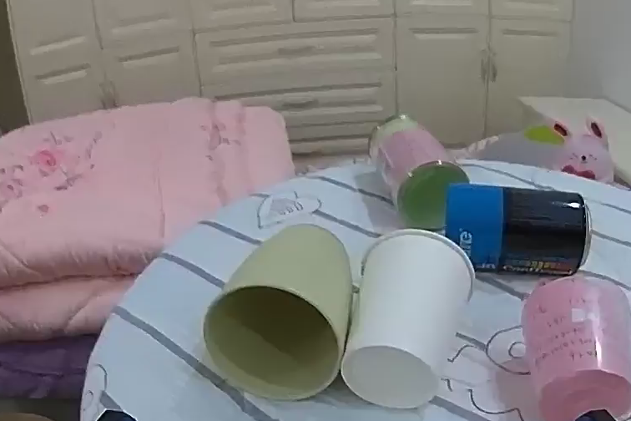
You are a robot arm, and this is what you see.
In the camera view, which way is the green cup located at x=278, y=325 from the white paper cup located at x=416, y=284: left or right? left
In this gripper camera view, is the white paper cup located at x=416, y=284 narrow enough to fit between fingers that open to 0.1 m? yes
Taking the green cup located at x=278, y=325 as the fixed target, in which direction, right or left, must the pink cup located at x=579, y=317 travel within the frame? left
